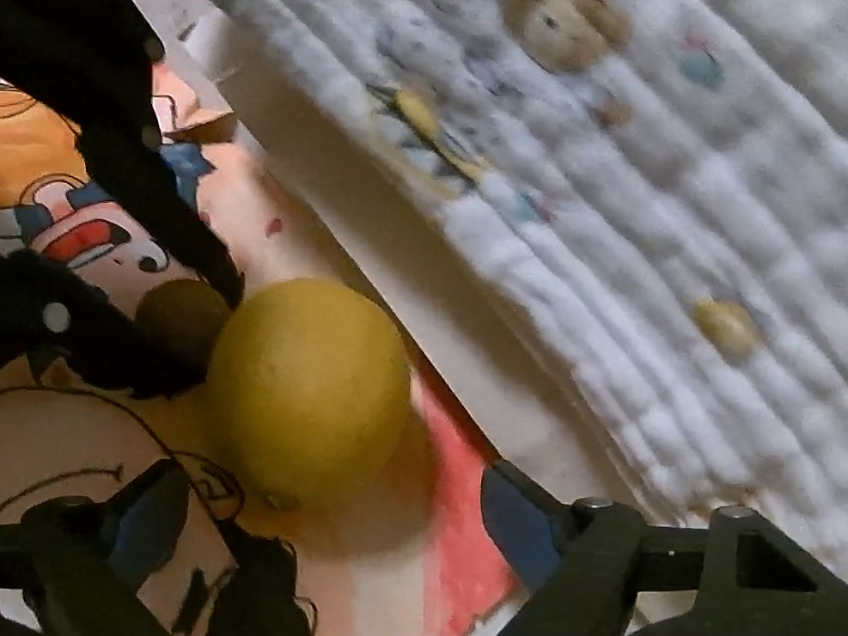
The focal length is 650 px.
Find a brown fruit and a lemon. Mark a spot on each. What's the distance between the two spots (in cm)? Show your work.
Brown fruit: pixel (179, 315), depth ~ 18.1 cm
Lemon: pixel (307, 388), depth ~ 15.1 cm
Offset across the image ~ 4.2 cm
Depth offset = 18.1 - 15.1 = 3.0 cm
Straight-line distance = sqrt(offset across the image**2 + depth offset**2) = sqrt(4.2**2 + 3.0**2) = 5.2 cm
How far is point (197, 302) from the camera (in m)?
0.184
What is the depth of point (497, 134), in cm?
14.5
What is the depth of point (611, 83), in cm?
12.5
